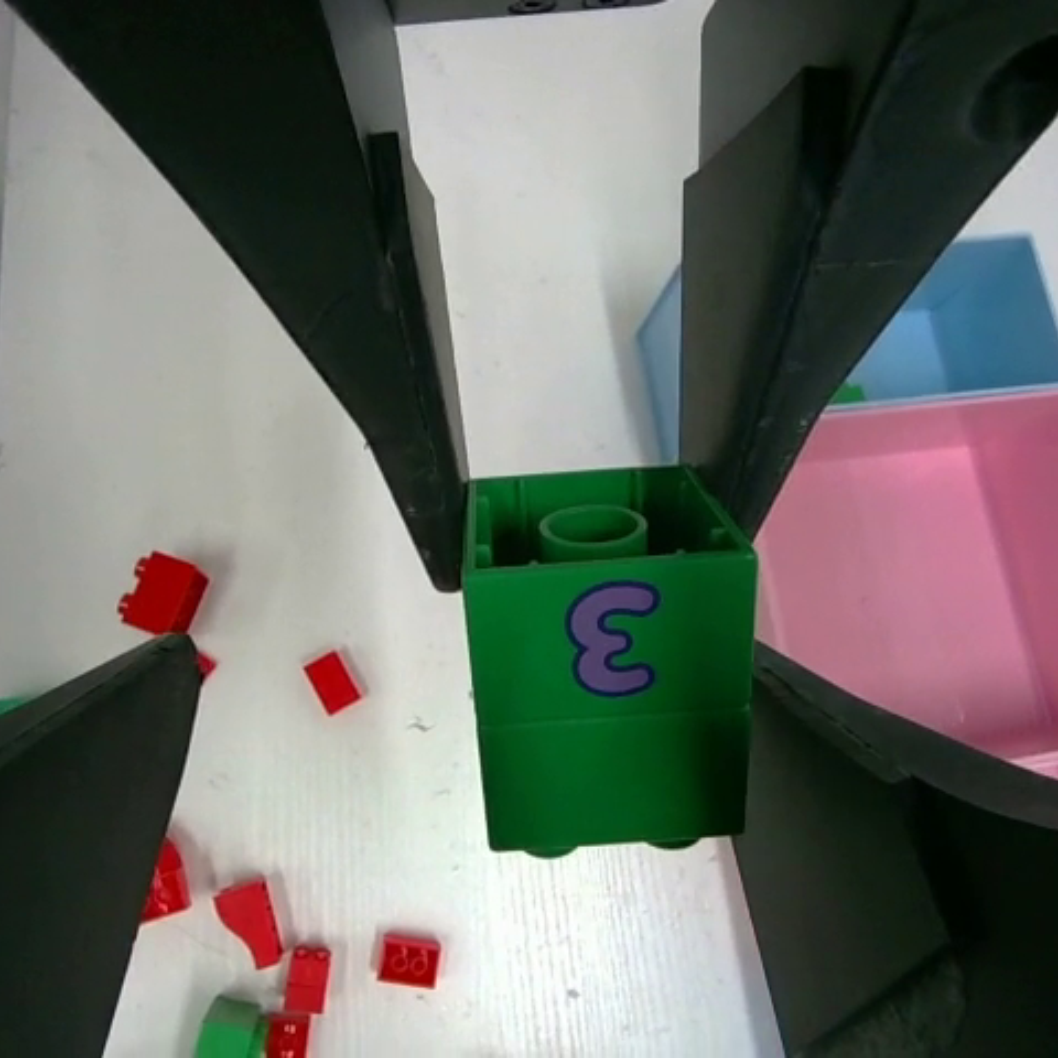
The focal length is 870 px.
Would the horizontal pixel coordinate of the centre be smaller than that of the wide pink bin @ (948,571)? yes
If this photo were printed and then turned round through a full circle, which side would the wide pink bin @ (948,571) be on, left or right? right
